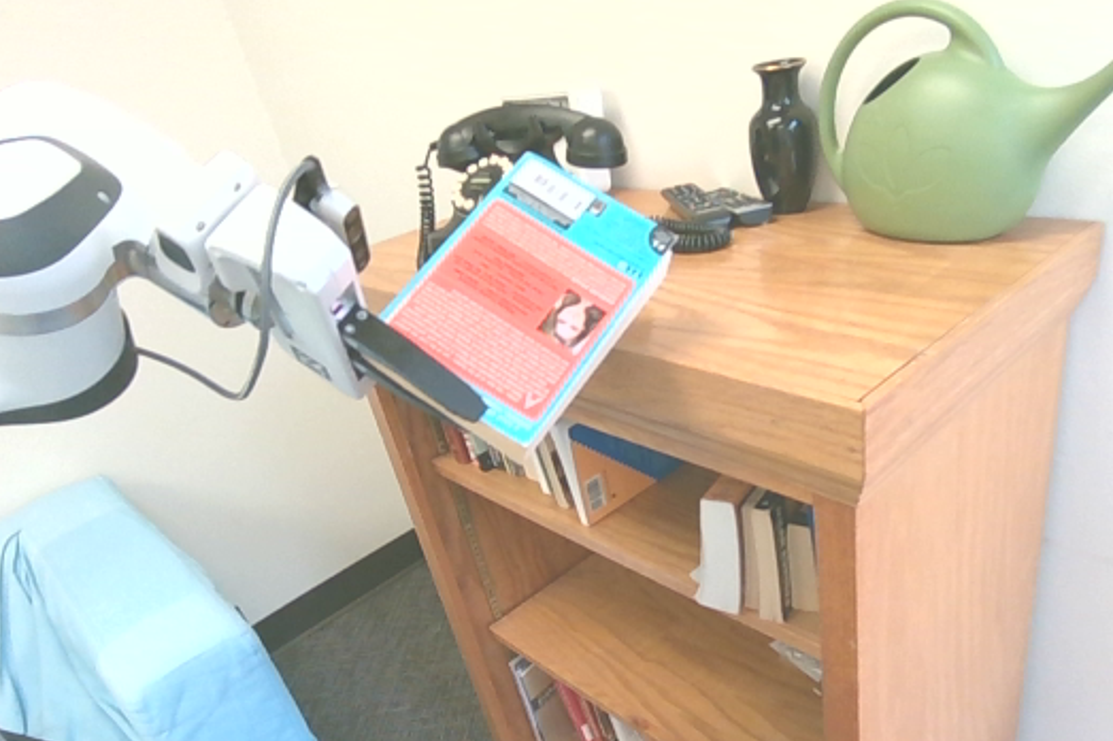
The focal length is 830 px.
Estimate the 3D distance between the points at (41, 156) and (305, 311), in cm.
16.3
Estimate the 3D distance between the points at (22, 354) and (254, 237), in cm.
17.9
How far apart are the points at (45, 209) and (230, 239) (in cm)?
10.6
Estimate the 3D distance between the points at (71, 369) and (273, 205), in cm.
19.1
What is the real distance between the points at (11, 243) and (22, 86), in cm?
14.3
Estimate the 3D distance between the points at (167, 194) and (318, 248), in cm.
13.1
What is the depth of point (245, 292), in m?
0.531
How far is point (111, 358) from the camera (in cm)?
55.8
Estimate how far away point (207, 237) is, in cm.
46.7
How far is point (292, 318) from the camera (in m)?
0.543
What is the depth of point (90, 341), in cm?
52.9
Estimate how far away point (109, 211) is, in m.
0.497
